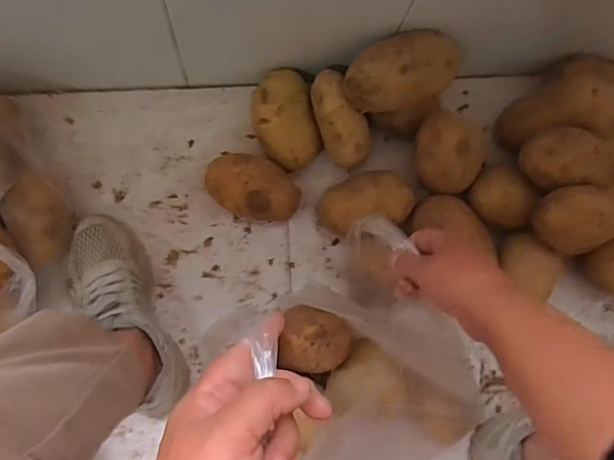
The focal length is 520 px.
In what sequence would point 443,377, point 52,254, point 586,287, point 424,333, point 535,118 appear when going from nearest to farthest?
point 424,333, point 443,377, point 52,254, point 535,118, point 586,287

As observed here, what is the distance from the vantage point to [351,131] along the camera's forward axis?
0.630 metres

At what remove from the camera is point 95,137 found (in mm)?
666

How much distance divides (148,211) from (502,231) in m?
0.446

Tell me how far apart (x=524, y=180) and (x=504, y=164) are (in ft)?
0.147

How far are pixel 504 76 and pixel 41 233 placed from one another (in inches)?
24.45

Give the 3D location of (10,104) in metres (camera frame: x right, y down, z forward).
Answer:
(-0.361, -0.153, 0.605)

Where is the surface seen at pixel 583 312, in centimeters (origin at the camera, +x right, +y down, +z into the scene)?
(35.3, 10.6, 70.5)

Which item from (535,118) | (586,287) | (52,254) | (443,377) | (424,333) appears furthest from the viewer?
(586,287)

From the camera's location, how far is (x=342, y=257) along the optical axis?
2.167 ft

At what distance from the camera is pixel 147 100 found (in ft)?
2.215

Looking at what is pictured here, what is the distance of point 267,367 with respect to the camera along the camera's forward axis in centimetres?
27.9

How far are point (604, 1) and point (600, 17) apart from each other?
0.087ft

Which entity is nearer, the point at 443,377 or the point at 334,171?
the point at 443,377

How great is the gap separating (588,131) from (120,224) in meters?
0.558

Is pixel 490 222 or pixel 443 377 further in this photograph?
pixel 490 222

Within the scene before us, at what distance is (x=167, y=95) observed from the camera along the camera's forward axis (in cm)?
68.5

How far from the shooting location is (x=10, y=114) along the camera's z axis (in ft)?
1.965

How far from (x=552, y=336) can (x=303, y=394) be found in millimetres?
171

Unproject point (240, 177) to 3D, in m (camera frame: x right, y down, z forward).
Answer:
(-0.079, -0.063, 0.609)

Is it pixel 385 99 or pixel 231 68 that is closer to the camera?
pixel 385 99

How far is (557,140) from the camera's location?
1.972ft

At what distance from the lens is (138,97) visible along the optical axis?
2.211ft
